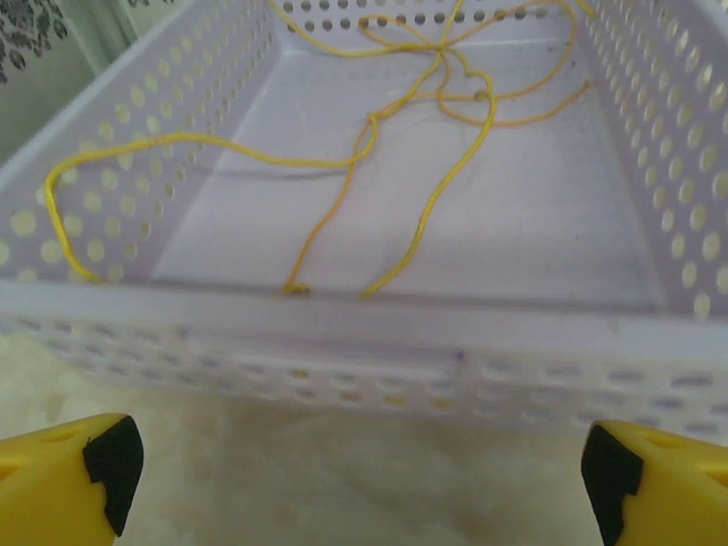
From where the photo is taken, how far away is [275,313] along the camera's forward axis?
0.10 metres

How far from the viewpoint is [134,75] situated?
0.21 m

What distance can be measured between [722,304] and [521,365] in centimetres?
8.8

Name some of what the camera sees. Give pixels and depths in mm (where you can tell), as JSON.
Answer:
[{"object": "yellow cable", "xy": [430, 205]}, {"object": "lilac basket", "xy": [341, 313], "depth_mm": 101}]

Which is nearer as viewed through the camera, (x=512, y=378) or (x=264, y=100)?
(x=512, y=378)

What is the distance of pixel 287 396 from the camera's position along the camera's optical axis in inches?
6.37

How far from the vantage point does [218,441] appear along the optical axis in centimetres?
16.9

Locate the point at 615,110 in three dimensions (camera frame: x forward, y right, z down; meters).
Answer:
(0.249, 0.146, -0.093)

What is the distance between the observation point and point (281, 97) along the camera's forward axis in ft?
1.08

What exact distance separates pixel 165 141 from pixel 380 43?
8.28 inches

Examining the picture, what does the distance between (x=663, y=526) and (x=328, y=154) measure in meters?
0.24

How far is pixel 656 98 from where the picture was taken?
205 millimetres

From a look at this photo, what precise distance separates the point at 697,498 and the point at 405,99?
0.28m

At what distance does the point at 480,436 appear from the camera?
0.519 ft

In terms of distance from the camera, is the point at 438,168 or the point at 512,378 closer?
the point at 512,378

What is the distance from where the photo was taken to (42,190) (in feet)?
0.54

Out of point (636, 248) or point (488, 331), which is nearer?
point (488, 331)

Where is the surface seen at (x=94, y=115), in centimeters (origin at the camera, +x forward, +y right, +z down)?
(18.7, -11.0, -6.8)
